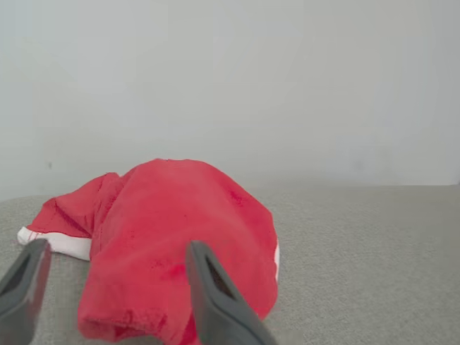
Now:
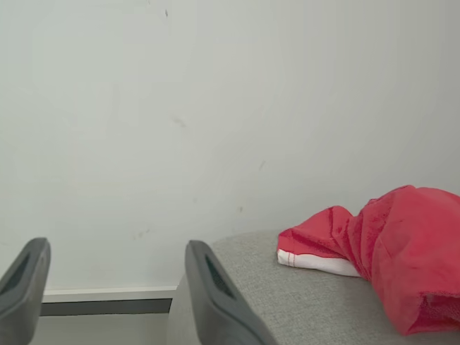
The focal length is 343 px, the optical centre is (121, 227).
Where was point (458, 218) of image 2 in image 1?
[174, 209]
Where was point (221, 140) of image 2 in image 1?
[19, 81]
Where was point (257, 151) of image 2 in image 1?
[63, 100]
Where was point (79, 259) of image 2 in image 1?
out of view
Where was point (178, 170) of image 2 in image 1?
out of view
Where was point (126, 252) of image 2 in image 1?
out of view
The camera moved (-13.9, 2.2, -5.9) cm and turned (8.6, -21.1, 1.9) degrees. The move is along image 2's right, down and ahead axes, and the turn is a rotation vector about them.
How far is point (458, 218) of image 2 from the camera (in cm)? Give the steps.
Match in image 1: (174, 209)
Lens distortion: too large to triangulate
Depth ≈ 23.2 cm
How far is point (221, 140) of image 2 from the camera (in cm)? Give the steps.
Match in image 1: (19, 81)
Lens distortion: small
With the camera's turn undone = (19, 81) rotated by (-8.6, 21.1, -1.9) degrees = (147, 144)
Disparity in x = 147 - 221 = -74 px
Pixels from centre = 147 - 121 = 26 px
Depth = (focal length × move right - pixels from centre × move ahead) / disparity = (343 × (-13.9) - 26 × (-5.9)) / (-74) = (-4767.7 - (-153.4)) / (-74) = -4614.3 / (-74) = 62.4 cm
